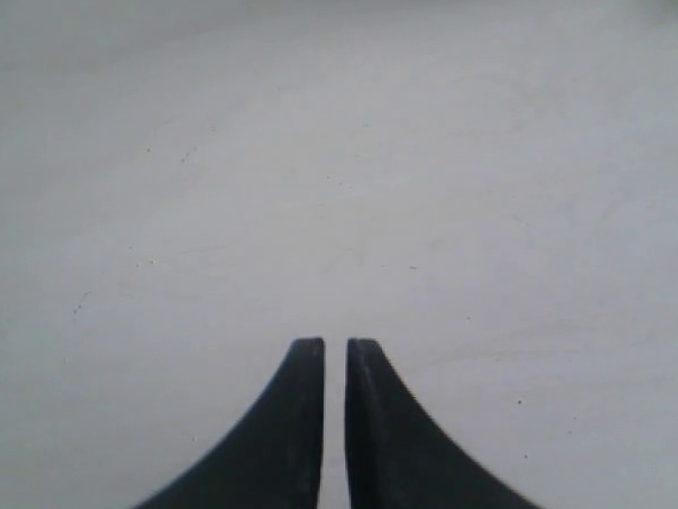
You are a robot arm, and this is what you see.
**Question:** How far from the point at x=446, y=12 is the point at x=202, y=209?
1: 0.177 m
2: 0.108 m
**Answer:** 1

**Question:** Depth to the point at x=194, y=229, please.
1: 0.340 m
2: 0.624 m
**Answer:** 1

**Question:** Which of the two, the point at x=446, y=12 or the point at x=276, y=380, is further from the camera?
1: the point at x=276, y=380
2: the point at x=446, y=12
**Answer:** 2

